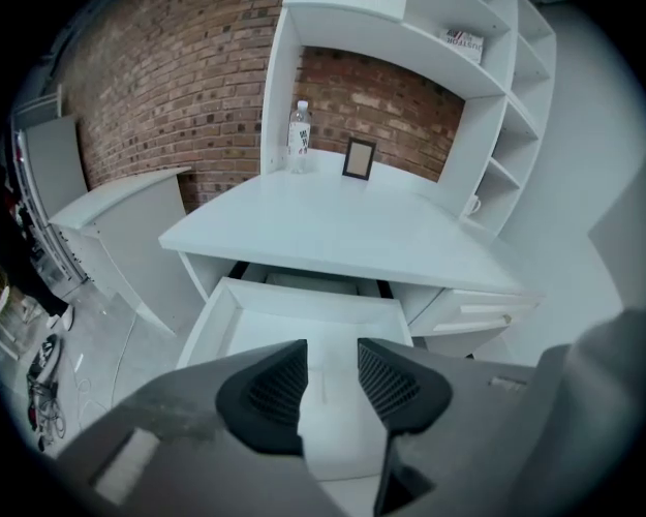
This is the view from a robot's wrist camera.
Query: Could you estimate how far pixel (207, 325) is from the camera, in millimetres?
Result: 194 millimetres
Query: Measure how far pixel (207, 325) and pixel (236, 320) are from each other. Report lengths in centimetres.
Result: 8.3 centimetres
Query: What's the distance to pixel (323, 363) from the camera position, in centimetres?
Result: 24.4 centimetres
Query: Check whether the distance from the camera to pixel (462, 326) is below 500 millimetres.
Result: yes
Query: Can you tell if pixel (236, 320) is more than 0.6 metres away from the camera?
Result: no
